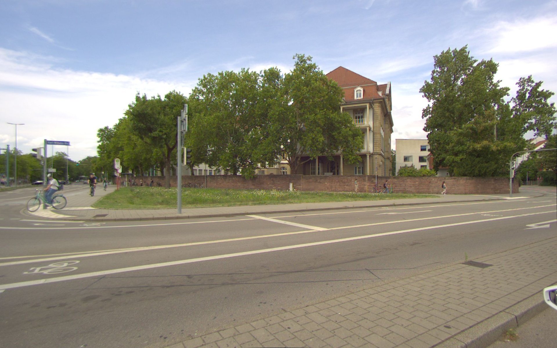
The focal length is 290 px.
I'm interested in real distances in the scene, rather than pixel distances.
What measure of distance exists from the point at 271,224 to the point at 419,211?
8.55 m

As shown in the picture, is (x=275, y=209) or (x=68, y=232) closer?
(x=68, y=232)

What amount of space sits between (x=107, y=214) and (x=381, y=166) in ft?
171

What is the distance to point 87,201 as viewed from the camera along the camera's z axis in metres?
17.2

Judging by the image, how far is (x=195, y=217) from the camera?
12.7 m

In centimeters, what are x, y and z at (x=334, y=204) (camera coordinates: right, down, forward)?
(352, 177, 1856)

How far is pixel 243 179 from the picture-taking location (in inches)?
1842

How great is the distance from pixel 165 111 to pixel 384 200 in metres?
24.2

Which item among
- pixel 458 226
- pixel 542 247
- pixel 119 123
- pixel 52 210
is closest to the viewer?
pixel 542 247

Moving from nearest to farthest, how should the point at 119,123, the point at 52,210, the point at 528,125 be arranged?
the point at 52,210 → the point at 528,125 → the point at 119,123

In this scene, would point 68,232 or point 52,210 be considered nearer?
point 68,232

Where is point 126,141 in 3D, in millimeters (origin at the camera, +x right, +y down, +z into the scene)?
(-30517, -6519, 56365)

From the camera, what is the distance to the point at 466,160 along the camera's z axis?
38.5 metres

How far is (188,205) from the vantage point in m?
16.2

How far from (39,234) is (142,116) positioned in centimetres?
2159

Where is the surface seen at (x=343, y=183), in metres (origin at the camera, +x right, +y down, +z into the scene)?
(8.74, 0.95, 39.72)

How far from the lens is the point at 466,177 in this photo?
3871 centimetres

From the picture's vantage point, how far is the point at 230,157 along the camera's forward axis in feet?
145

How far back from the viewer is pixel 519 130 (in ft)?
126

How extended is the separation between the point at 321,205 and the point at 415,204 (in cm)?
744

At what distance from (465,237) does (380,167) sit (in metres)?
51.4

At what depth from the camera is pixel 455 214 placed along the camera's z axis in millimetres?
13405
